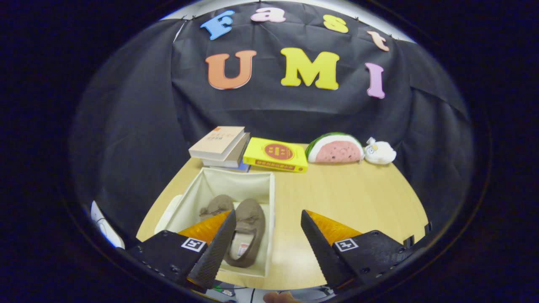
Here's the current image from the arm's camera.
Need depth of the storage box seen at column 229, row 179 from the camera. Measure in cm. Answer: about 31.3 cm
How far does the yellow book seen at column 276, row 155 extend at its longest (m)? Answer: about 0.257 m
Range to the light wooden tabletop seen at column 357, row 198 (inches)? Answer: about 15.9 in
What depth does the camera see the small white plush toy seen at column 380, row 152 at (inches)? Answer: about 21.0 in
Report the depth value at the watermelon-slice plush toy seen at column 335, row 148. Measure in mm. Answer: about 550 mm
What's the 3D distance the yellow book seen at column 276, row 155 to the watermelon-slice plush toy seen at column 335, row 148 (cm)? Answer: about 26.2 cm
